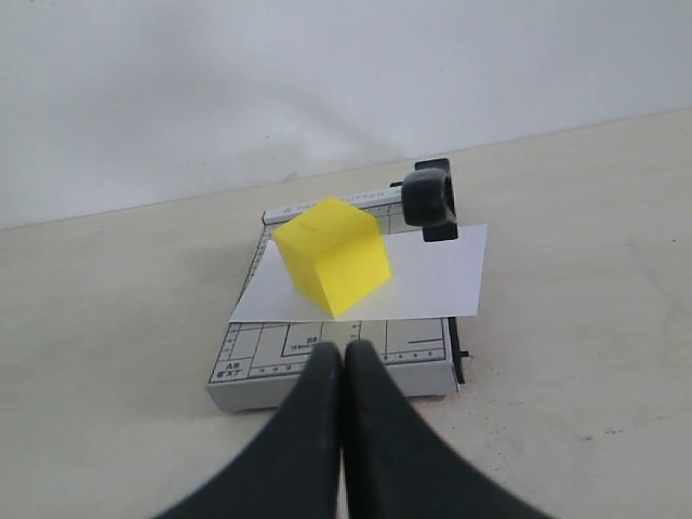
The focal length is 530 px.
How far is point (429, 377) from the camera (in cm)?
35.9
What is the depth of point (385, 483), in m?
0.067
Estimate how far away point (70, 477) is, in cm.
40.3
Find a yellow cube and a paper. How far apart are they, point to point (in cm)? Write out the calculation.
Yellow cube: pixel (330, 245), depth ≈ 38.7 cm
Paper: pixel (436, 280), depth ≈ 41.8 cm
Offset across the image ≈ 8.7 cm
Depth offset = 41.8 - 38.7 = 3.1 cm
Total distance = √(offset across the image² + depth offset²) = √(8.7² + 3.1²) = 9.2 cm
